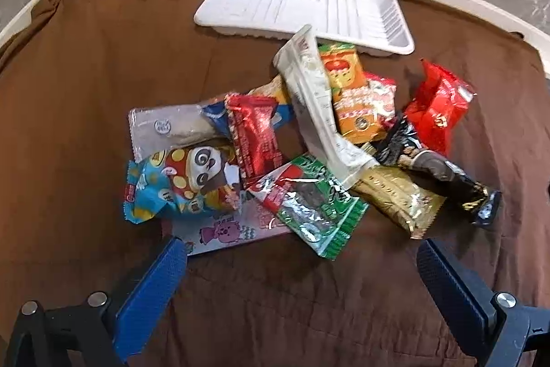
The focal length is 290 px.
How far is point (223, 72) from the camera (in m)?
0.311
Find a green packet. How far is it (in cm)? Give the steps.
Location: (305, 197)
Edges: (276, 169), (349, 235)
Apparent size = sqrt((349 - 276)^2 + (235 - 169)^2) = 98 px
Actual size: about 8.0 cm
Distance = focal length * actual size / apparent size = 290 * 8.0 / 98 = 23.7 cm
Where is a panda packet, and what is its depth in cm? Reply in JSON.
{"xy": [189, 180], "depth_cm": 20.8}
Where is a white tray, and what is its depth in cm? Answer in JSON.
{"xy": [255, 0], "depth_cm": 40.0}
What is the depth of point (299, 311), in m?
0.197
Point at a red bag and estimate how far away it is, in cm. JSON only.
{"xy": [443, 97], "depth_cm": 26.8}
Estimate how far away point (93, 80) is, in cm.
28.8
